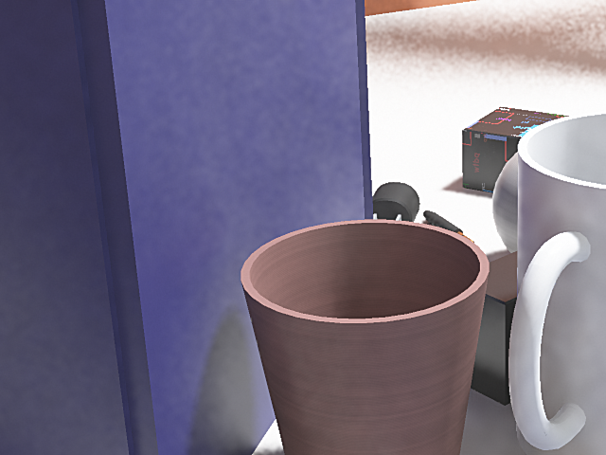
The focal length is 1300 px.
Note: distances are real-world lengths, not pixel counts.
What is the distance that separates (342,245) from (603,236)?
0.331ft

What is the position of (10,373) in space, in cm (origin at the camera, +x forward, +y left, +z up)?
(41.6, 9.3, -4.6)

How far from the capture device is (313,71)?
53.0 cm

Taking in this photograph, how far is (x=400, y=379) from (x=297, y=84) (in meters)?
0.147

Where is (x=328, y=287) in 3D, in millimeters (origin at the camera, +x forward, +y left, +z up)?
(480, -9, -22)

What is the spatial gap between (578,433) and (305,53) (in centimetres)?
18.2

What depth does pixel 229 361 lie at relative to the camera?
466mm

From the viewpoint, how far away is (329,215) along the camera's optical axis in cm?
56.5

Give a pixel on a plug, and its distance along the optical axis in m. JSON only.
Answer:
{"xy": [442, 223], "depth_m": 0.679}

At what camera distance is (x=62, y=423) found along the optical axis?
1.369 feet

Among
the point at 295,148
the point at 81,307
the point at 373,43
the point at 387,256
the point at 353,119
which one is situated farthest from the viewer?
the point at 373,43

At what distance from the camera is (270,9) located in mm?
478

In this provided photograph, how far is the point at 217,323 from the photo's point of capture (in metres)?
0.452

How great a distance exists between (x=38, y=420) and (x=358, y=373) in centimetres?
10.4

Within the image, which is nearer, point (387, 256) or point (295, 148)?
point (387, 256)

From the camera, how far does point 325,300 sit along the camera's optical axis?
0.481 m

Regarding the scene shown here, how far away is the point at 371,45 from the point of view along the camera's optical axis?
104.4cm

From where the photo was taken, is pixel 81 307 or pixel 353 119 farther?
pixel 353 119
